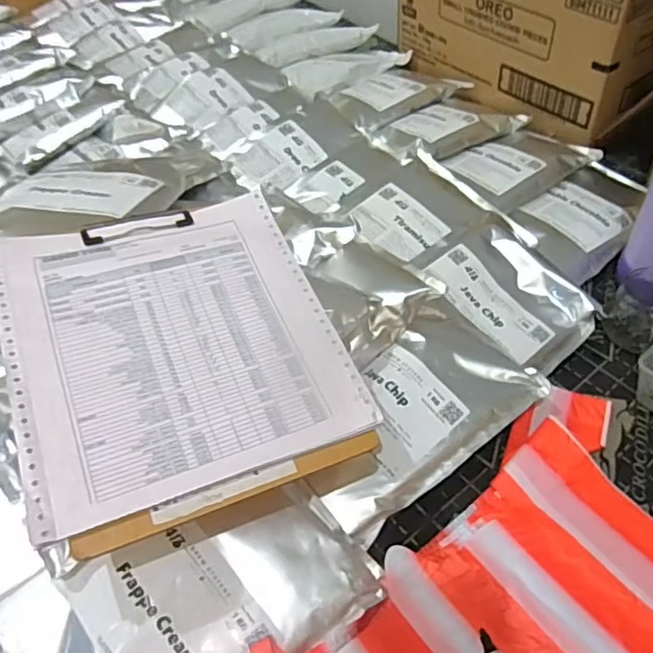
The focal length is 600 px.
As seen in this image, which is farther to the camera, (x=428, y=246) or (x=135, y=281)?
(x=428, y=246)

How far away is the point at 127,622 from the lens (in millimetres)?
455

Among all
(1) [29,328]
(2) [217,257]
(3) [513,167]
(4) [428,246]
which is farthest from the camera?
(3) [513,167]

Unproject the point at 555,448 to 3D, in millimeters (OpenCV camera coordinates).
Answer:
(226, 120, 562)

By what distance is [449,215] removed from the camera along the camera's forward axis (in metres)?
0.755

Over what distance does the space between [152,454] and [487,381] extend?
32.2 centimetres

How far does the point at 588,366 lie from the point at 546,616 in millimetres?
292

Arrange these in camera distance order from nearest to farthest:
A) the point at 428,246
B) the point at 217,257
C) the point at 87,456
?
1. the point at 87,456
2. the point at 217,257
3. the point at 428,246

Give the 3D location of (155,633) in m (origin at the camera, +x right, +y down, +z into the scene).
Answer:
(-0.123, 0.227, 0.452)

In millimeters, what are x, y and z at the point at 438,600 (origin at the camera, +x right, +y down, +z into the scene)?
(96, 232, 490)

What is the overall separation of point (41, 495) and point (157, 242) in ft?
0.824

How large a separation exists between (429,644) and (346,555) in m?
0.096

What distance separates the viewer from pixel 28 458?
43.2 cm

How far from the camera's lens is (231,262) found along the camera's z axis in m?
0.570

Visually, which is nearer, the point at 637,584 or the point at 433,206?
the point at 637,584

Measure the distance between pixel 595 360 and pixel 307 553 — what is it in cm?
39.3

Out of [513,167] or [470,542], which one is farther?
[513,167]

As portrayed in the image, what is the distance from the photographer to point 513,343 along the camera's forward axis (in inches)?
25.21

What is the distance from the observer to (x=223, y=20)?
123.7 cm

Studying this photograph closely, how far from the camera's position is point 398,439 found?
1.812ft

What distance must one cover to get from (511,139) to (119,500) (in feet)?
2.746

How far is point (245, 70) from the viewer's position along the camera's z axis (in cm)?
102.0

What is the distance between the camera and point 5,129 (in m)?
0.976
